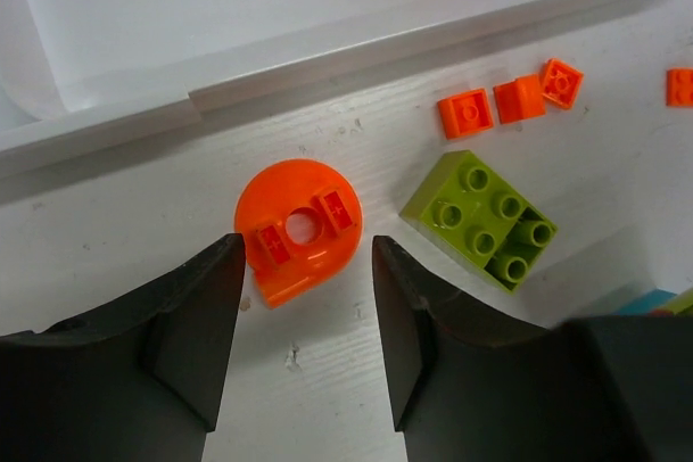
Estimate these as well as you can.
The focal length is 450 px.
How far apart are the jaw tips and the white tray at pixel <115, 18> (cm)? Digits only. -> 10.1
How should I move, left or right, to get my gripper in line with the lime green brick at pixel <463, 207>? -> right
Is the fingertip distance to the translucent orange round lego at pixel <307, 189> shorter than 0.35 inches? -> nope
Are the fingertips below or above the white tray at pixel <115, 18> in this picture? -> below
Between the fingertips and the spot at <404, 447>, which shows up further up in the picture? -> the fingertips
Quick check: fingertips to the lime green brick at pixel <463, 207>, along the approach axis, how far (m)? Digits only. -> 0.015
